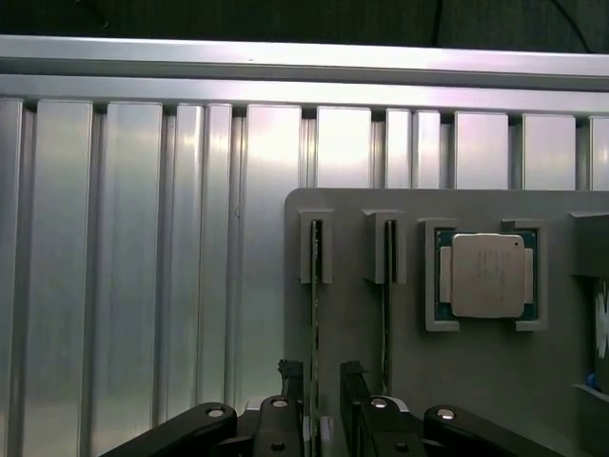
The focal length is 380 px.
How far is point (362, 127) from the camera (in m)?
0.214
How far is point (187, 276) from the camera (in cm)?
20.9
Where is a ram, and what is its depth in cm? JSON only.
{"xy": [316, 313], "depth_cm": 19.3}
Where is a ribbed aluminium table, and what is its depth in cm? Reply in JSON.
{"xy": [133, 267], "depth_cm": 20.8}
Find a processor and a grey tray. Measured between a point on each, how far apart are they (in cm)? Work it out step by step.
Processor: pixel (485, 277), depth ≈ 19.1 cm
Grey tray: pixel (534, 382), depth ≈ 20.3 cm
Offset across the image ≈ 6.8 cm
Depth offset = 20.3 - 19.1 = 1.2 cm
Straight-line distance = √(offset across the image² + depth offset²) = √(6.8² + 1.2²) = 6.9 cm
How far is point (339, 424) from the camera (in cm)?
19.8
